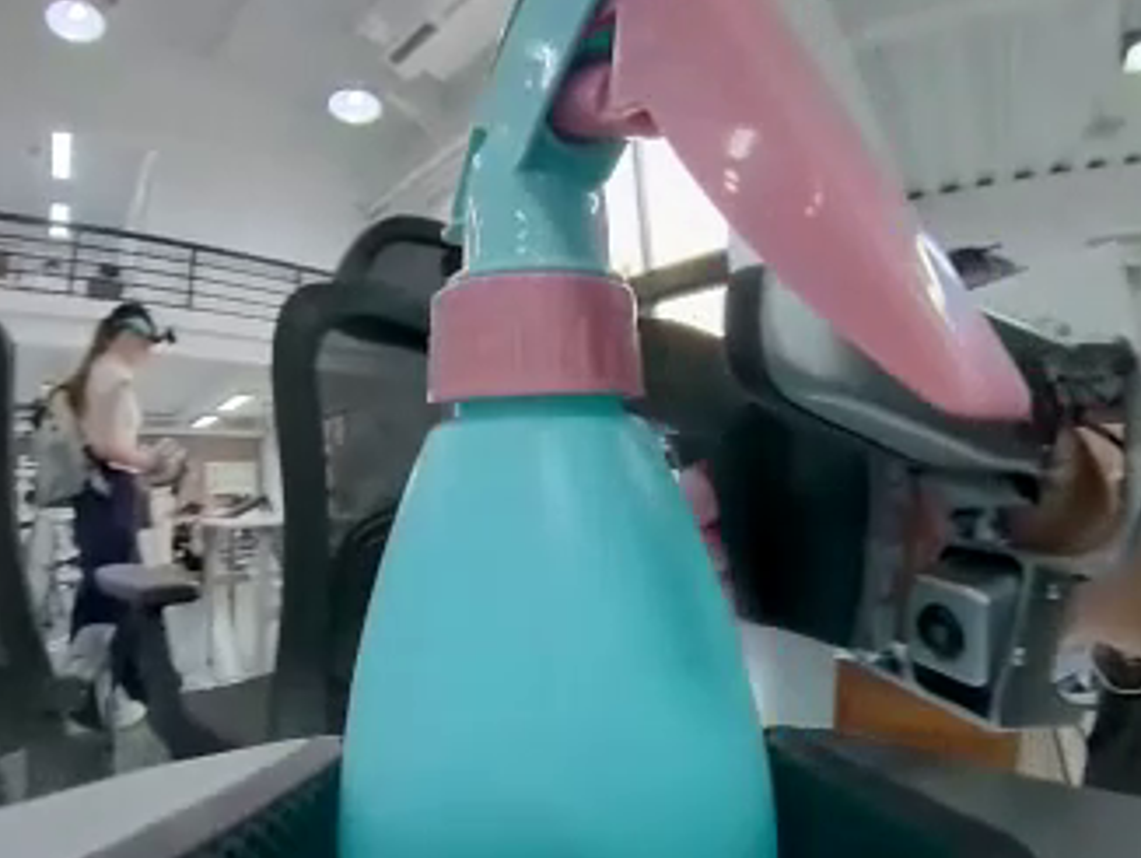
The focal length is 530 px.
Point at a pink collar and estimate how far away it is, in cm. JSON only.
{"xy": [533, 334], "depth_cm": 9.4}
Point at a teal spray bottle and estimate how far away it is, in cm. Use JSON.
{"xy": [554, 817], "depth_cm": 7.3}
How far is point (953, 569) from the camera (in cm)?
13.2
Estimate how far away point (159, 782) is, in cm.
7.2
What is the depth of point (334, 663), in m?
0.580
